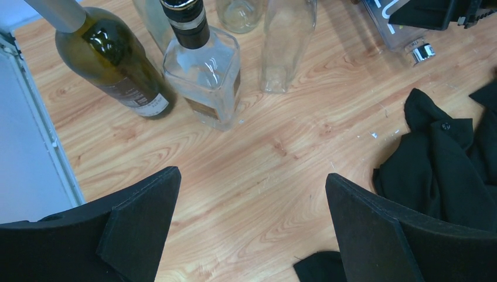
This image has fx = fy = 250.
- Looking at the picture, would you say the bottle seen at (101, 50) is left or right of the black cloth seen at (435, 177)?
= left
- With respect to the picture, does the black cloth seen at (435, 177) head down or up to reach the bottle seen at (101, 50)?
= up
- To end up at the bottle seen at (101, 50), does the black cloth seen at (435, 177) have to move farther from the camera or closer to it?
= closer
